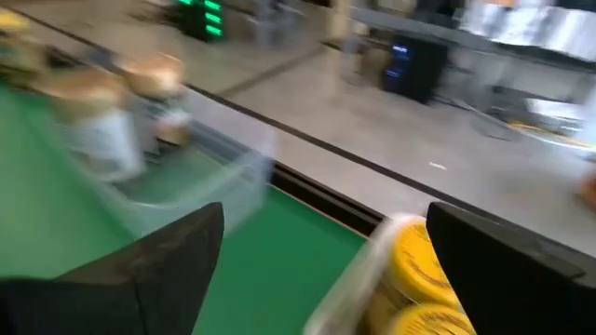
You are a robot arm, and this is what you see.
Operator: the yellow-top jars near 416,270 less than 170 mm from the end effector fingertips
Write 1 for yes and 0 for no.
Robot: 1
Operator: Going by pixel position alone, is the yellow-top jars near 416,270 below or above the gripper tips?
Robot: below
